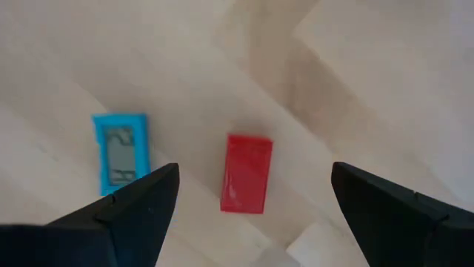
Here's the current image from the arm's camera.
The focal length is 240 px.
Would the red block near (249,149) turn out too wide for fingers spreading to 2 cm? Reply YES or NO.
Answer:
YES.
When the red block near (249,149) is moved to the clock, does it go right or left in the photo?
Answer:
Left.
